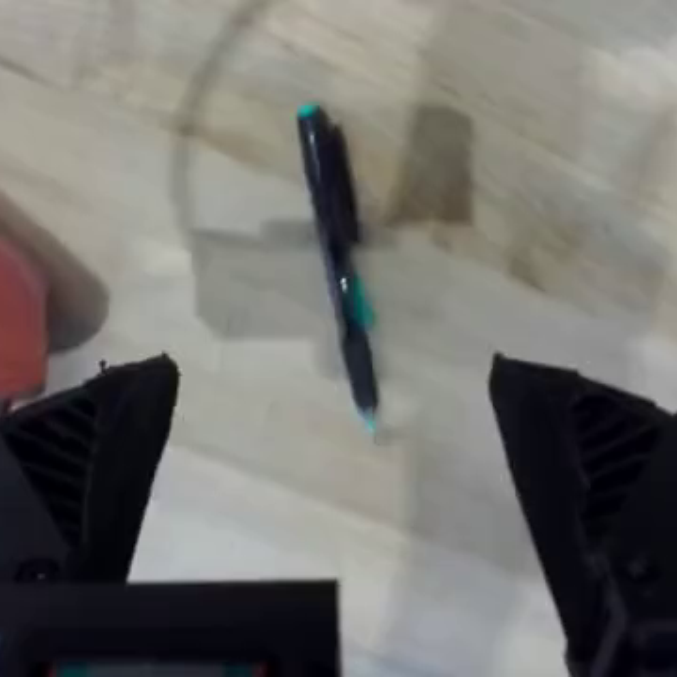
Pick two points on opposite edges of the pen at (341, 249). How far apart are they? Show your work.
Physical size ~ 14.7 cm
Edges: (316, 106), (373, 432)
Apparent size = sqrt((373 - 316)**2 + (432 - 106)**2) = 331 px
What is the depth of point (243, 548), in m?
0.350
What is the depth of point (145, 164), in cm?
27.8
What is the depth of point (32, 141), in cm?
27.7
